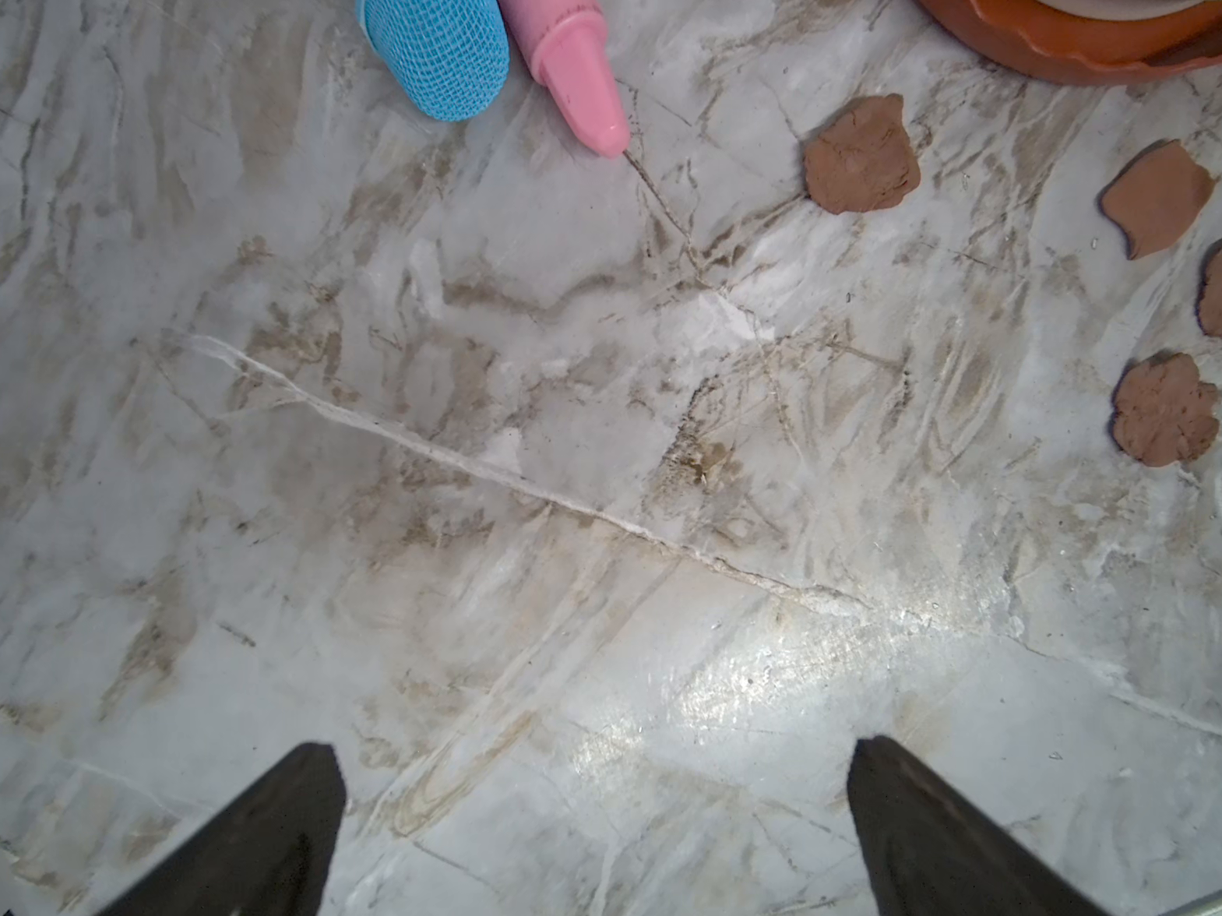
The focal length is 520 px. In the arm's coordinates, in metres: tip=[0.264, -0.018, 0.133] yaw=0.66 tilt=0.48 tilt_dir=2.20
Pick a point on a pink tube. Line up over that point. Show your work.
Pink tube: pixel (553, 25)
Going straight down, the gripper lands at: (593, 605)
Error right in the picture ≈ -0.013 m
Error up in the picture ≈ 0.197 m
Picture right, in the arm's axes = (cos(yaw), sin(yaw)) = (cos(0.66), sin(0.66)) = (0.790, 0.613)
Picture up, in the arm's axes = (-sin(yaw), cos(yaw)) = (-0.613, 0.790)
Move = error right × picture right + error up × picture up = -0.013 × (0.790, 0.613) + 0.197 × (-0.613, 0.790) = (-0.131, 0.148) m
Target = tip + move = (0.264, -0.018) + (-0.131, 0.148) = (0.133, 0.130) m
Length of the move = √((-0.131)² + 0.148²) = 0.198 m
Lined up already (within 0.02 m)? 0.198 ≥ 0.02, so no
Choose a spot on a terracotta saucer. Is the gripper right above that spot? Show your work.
Terracotta saucer: pixel (1056, 47)
Going straight down, the gripper lands at: (593, 605)
Error right in the picture ≈ 0.171 m
Error up in the picture ≈ 0.195 m
Picture right, in the arm's axes = (cos(yaw), sin(yaw)) = (cos(0.66), sin(0.66)) = (0.790, 0.613)
Picture up, in the arm's axes = (-sin(yaw), cos(yaw)) = (-0.613, 0.790)
Move = error right × picture right + error up × picture up = 0.171 × (0.790, 0.613) + 0.195 × (-0.613, 0.790) = (0.016, 0.259) m
Target = tip + move = (0.264, -0.018) + (0.016, 0.259) = (0.280, 0.241) m
Length of the move = √(0.016² + 0.259²) = 0.259 m
Lined up (within 0.02 m)? 0.259 ≥ 0.02, so no
